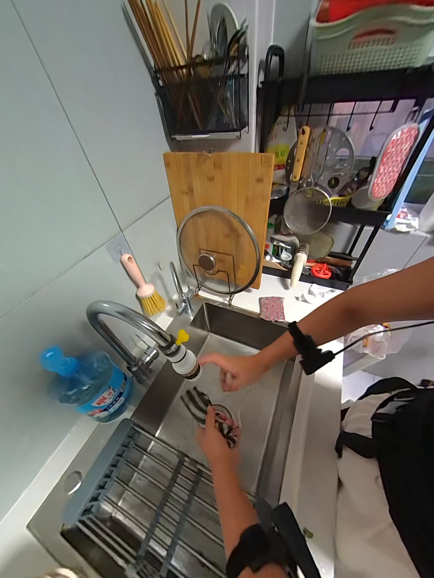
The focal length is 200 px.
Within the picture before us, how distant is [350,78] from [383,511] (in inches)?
29.68

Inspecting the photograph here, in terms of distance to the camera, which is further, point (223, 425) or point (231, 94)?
point (231, 94)

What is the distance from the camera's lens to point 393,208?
53.8 centimetres

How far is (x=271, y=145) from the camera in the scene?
23.29 inches

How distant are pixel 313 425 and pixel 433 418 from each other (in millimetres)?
325

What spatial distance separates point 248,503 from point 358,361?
610 mm

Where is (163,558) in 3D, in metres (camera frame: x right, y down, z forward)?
(-0.111, 0.557, 0.417)

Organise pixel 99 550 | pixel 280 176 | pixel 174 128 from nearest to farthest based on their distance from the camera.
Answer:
pixel 99 550
pixel 174 128
pixel 280 176

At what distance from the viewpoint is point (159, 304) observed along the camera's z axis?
24.54 inches

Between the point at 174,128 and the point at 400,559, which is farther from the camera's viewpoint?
the point at 174,128

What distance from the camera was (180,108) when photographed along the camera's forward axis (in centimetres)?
52.4

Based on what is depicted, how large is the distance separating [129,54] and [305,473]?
1016mm

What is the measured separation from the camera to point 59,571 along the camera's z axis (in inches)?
12.52

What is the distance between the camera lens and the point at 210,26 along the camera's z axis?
37.2cm

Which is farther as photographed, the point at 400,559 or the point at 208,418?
the point at 208,418

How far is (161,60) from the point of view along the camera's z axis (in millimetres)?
439

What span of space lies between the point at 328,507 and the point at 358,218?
69.1 cm

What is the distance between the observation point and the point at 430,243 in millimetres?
697

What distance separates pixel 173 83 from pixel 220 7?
6.04 inches

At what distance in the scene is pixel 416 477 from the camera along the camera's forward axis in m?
0.238

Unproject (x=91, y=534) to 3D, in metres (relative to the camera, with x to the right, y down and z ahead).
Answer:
(-0.251, 0.490, 0.404)

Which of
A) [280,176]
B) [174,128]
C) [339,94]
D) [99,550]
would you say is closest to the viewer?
[99,550]

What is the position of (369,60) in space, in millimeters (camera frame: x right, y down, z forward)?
(294, -441, 390)
